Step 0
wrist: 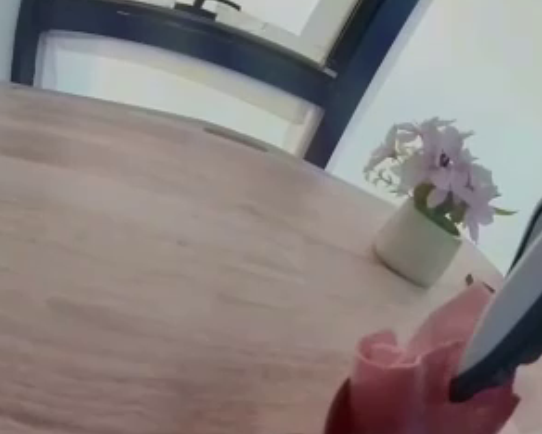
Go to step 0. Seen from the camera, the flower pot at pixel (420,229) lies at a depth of 12.1 in.
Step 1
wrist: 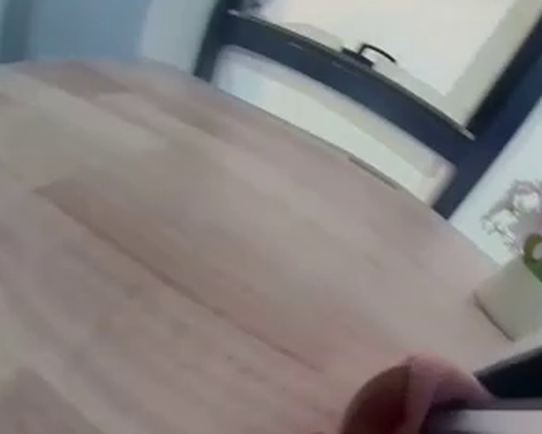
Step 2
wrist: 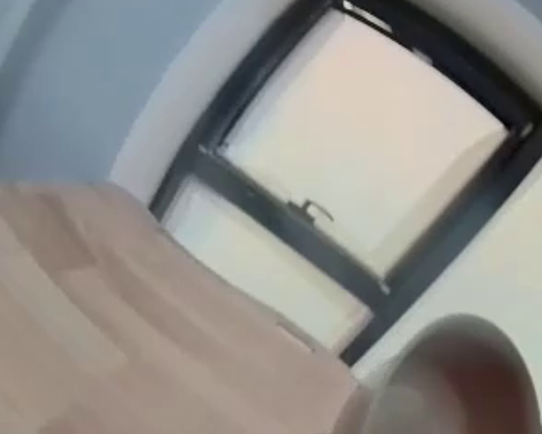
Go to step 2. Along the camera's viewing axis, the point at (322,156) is 38.5 in out.
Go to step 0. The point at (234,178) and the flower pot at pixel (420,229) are 9.6 in apart.
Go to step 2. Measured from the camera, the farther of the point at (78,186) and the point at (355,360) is the point at (355,360).
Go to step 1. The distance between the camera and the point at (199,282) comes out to 6.7 in.
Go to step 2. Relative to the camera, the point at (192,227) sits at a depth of 43.5 in.
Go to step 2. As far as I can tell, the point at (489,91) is 29.7 in from the camera.
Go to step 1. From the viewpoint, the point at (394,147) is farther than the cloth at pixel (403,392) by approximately 29.5 in.
